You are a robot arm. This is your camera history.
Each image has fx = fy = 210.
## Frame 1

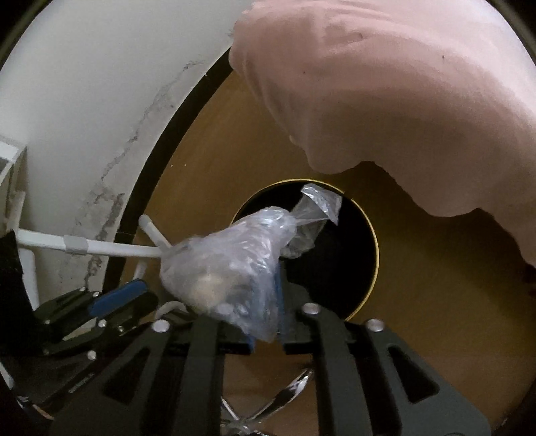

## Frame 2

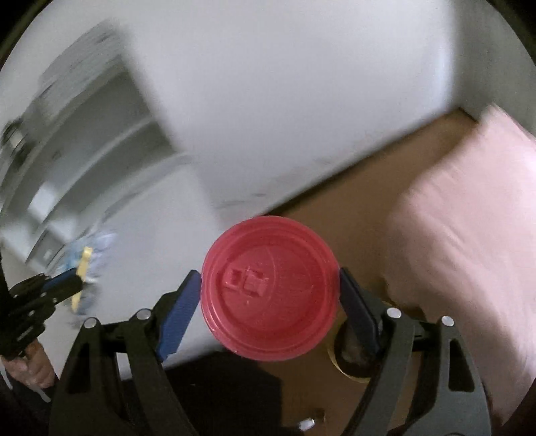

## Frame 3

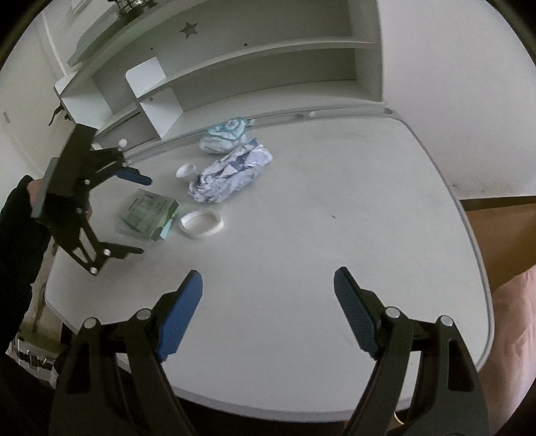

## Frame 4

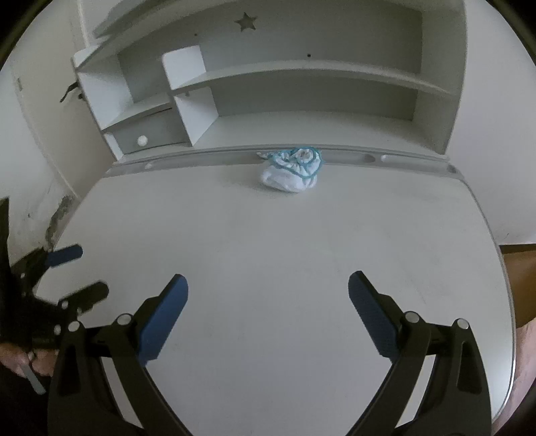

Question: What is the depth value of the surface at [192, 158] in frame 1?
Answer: 73.9 cm.

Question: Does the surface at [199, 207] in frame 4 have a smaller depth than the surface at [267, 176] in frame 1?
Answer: Yes.

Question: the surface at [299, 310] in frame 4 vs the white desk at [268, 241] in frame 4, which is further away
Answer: The white desk at [268, 241] in frame 4.

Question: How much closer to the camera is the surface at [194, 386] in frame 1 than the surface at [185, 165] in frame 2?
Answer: 38.8 cm.

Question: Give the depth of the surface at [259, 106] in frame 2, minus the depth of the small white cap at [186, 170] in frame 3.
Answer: 39.7 cm.

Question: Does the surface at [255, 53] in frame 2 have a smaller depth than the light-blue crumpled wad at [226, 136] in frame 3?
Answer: No.

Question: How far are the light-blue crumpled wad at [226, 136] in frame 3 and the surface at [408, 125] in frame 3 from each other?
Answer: 29.3 cm.

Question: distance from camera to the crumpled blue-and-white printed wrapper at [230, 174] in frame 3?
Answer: 23.0 cm.

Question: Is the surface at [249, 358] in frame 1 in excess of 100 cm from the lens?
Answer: No.

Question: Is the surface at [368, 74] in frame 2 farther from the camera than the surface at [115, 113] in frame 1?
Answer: Yes.

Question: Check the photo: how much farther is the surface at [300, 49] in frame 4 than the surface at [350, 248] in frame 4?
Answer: 11.5 cm.

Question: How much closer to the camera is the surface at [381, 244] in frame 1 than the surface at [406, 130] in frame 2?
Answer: 74.1 cm.

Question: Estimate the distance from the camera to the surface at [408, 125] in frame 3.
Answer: 25.5 cm.

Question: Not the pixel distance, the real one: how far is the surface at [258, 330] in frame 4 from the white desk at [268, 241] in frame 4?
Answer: 8.8 cm.

